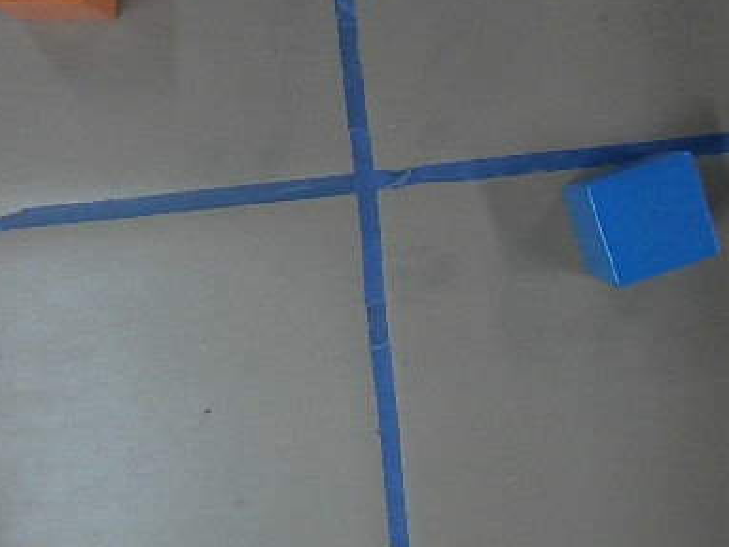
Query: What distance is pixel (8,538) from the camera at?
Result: 46.4 cm
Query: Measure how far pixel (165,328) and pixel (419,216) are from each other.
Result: 14.3 cm
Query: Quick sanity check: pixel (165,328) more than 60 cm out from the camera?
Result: No
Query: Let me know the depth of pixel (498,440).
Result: 45.9 cm
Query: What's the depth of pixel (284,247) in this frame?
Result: 45.0 cm
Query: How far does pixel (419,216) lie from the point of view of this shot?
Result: 44.8 cm
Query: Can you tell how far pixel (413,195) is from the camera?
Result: 44.7 cm
